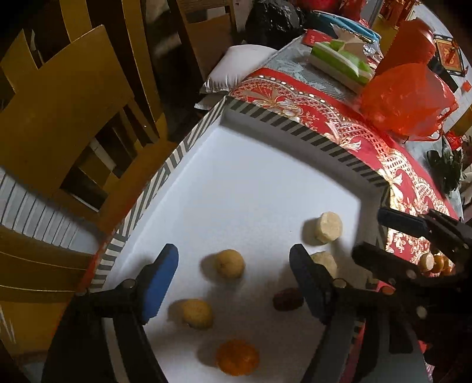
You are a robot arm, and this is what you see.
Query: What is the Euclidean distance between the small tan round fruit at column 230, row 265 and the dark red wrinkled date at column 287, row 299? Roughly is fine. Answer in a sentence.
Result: It's about 6 cm.
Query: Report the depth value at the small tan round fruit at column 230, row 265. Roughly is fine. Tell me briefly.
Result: Somewhere near 13 cm.
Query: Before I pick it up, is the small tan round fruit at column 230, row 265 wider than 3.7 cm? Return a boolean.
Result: false
